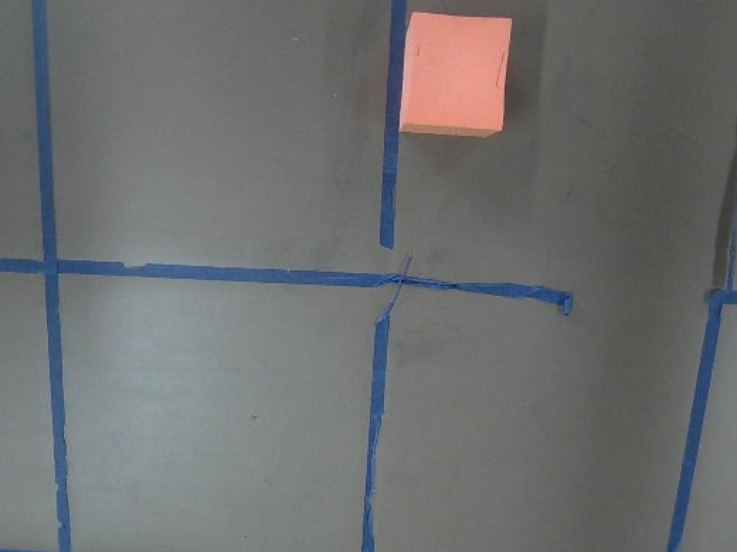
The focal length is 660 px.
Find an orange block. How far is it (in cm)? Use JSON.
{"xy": [457, 55], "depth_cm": 38.5}
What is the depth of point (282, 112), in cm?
45.0
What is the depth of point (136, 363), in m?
0.493
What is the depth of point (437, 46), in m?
0.384
